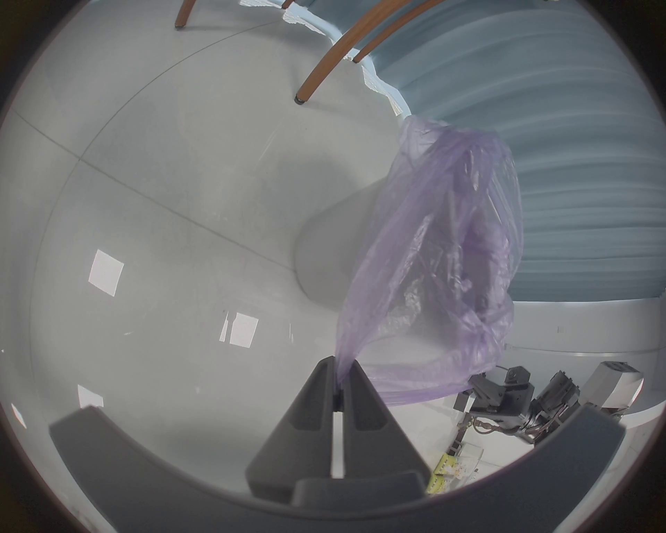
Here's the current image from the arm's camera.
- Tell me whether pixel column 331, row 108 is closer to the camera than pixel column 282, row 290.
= no
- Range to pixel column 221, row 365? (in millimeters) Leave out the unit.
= 213
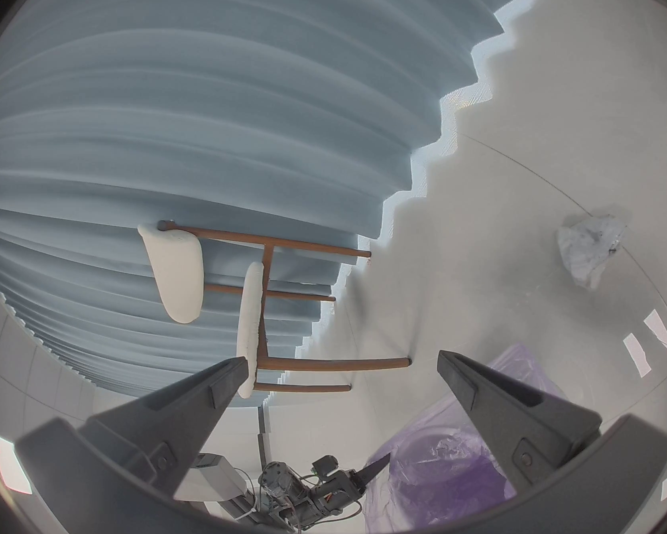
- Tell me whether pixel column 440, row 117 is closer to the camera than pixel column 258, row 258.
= yes
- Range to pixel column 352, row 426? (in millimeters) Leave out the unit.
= 738
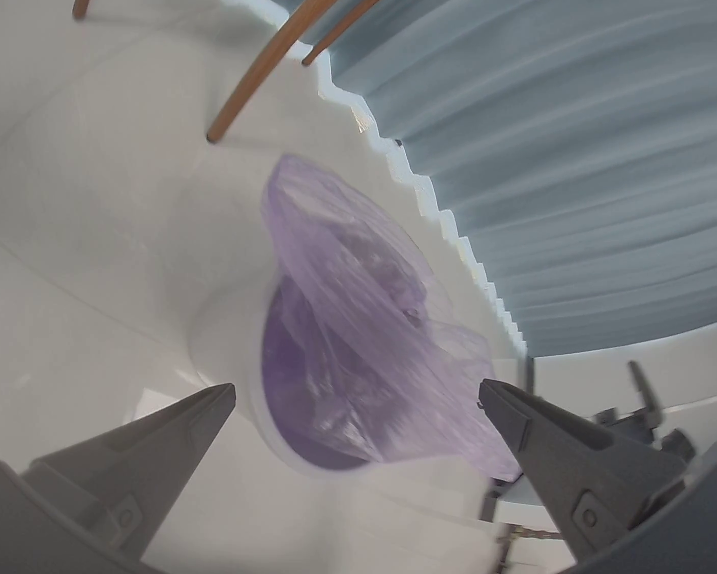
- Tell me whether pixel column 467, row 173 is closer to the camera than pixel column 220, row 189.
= no
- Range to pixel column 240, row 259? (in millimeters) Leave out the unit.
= 401
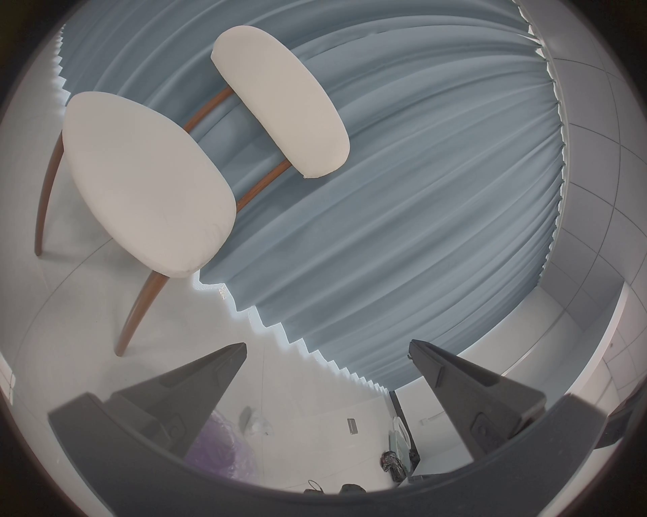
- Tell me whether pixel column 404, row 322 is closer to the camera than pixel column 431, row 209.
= no
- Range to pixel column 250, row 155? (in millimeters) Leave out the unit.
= 515
